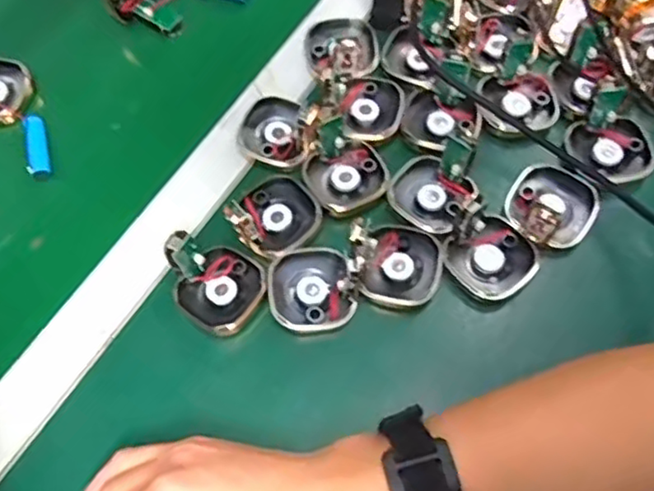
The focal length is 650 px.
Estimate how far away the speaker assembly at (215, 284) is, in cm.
40.3
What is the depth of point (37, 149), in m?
0.462
